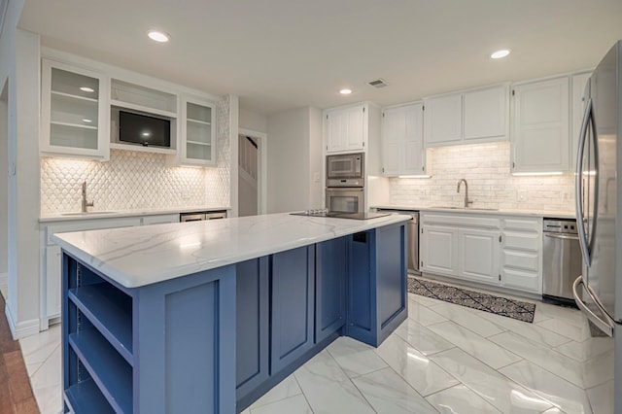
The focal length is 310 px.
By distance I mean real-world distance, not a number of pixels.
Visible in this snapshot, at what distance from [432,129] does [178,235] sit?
3669 mm

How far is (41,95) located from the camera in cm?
272

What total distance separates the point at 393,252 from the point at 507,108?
2438mm

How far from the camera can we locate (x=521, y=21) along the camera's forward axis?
7.58ft

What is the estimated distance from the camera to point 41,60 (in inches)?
108

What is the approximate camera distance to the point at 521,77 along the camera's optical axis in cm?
340

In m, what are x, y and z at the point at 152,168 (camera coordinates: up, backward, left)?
(0.48, -3.85, 2.00)

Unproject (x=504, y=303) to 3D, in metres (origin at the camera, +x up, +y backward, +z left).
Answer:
(-1.00, -3.18, -2.01)

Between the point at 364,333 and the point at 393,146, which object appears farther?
the point at 393,146

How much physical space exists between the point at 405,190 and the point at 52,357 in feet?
14.5

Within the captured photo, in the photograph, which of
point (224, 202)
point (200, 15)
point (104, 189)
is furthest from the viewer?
point (224, 202)

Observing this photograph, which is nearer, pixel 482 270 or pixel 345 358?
pixel 345 358

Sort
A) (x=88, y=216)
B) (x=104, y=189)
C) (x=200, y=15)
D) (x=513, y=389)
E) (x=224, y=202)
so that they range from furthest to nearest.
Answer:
(x=224, y=202) → (x=104, y=189) → (x=88, y=216) → (x=200, y=15) → (x=513, y=389)

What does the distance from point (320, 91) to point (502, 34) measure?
6.79 feet

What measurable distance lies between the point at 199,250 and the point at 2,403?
1.63 metres

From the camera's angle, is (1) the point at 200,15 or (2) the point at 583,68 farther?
(2) the point at 583,68

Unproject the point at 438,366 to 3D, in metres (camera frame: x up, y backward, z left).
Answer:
(-1.05, -2.02, -0.84)

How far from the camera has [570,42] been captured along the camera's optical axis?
2.63 metres

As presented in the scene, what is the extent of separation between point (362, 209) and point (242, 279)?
10.4 feet

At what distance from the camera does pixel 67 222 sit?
2629mm

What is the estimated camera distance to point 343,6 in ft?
7.06

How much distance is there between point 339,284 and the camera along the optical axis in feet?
7.69

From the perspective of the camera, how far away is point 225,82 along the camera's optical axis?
11.9ft
